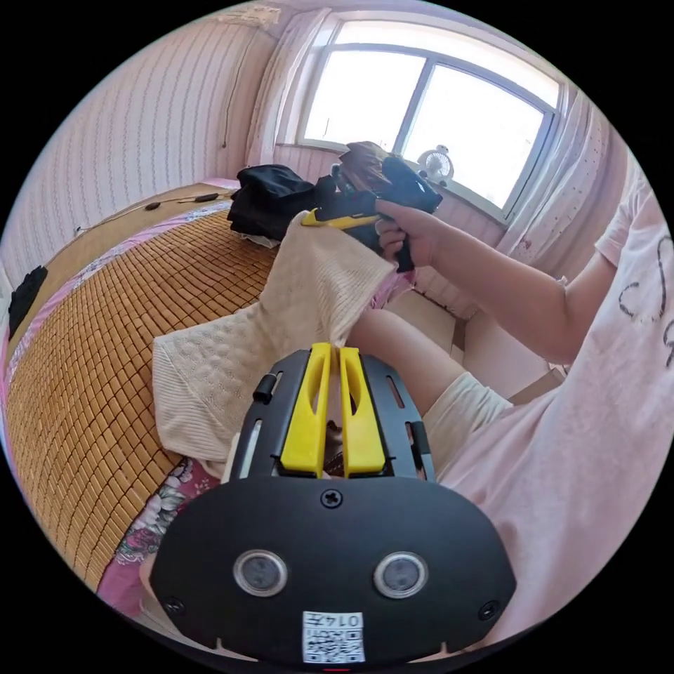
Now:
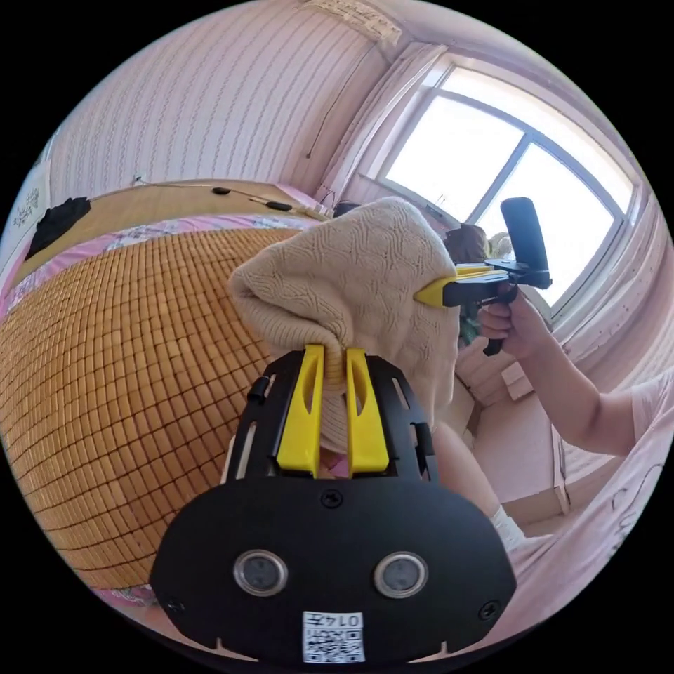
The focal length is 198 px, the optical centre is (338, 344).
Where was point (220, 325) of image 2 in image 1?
[170, 295]
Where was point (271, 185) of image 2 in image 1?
[198, 184]
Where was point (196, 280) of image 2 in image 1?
[147, 275]
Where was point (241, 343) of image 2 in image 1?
[186, 301]
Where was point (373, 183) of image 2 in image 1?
[294, 147]
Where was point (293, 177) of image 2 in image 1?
[216, 170]
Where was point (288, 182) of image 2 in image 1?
[213, 176]
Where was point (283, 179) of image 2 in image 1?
[208, 174]
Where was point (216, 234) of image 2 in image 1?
[155, 238]
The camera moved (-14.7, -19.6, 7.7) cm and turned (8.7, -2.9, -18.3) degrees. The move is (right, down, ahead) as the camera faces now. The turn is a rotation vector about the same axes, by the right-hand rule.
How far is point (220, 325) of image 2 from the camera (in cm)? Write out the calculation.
Same point in image 1: (170, 295)
Lens distortion: too large to triangulate
Estimated depth ≈ 48.5 cm
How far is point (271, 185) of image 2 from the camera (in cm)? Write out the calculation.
Same point in image 1: (198, 184)
Lens distortion: too large to triangulate
Estimated depth ≈ 167.4 cm
